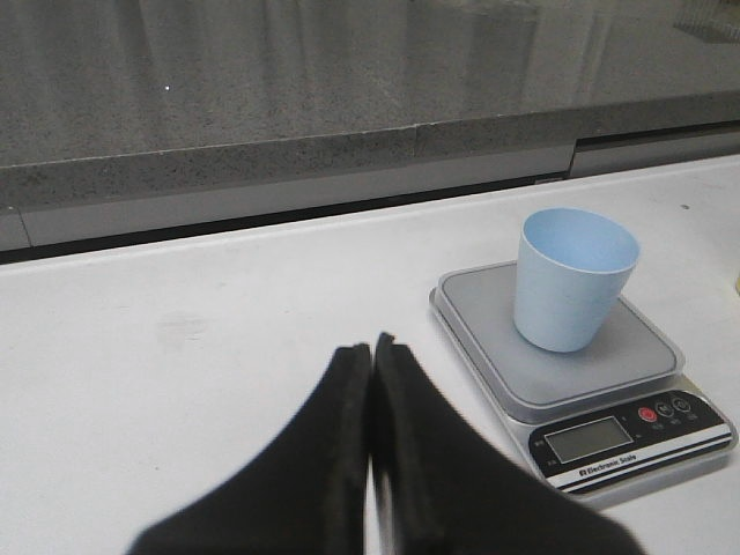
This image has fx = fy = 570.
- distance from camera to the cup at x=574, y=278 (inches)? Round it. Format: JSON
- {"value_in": 14}
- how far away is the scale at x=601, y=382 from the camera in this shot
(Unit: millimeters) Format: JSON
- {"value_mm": 390}
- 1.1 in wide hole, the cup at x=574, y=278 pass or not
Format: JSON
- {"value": false}
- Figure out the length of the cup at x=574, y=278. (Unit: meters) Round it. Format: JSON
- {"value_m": 0.10}
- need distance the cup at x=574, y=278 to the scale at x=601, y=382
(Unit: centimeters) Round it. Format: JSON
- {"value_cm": 9}
